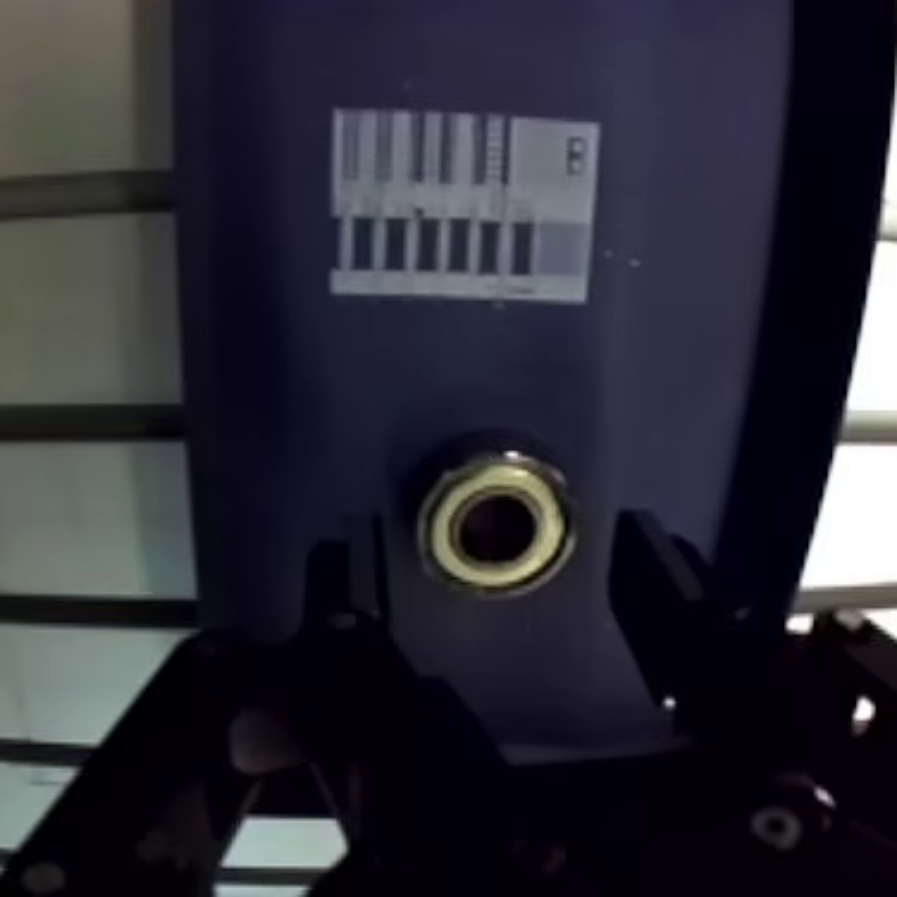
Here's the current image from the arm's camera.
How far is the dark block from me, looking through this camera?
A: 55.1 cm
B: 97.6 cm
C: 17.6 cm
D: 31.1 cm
C
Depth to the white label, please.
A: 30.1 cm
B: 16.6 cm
B
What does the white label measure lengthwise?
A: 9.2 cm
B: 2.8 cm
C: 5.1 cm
C
